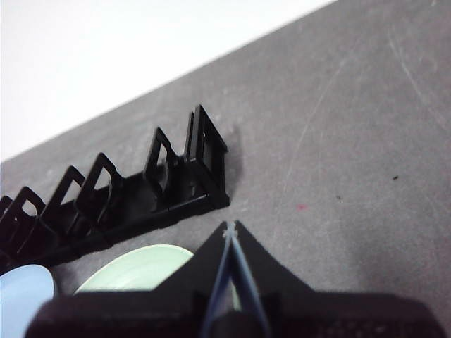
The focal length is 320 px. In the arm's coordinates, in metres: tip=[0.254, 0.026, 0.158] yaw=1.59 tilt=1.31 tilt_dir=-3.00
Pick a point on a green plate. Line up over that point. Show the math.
Green plate: pixel (144, 267)
Going straight down, the gripper lands: below the image
Gap right in the image ≈ -0.154 m
Gap up in the image ≈ 0.108 m
Image right, in the arm's axes = (cos(yaw), sin(yaw)) = (cos(1.59), sin(1.59)) = (-0.019, 1.000)
Image up, in the arm's axes = (-sin(yaw), cos(yaw)) = (-1.000, -0.019)
Move = gap right · image right + gap up · image up = -0.154 · (-0.019, 1.000) + 0.108 · (-1.000, -0.019) = (-0.105, -0.156) m
New position = tip + move = (0.254, 0.026) + (-0.105, -0.156) = (0.149, -0.130) m
Distance to move = √((-0.105)² + (-0.156)²) = 0.188 m
Lined up already (within 0.02 m)? 0.188 ≥ 0.02, so no
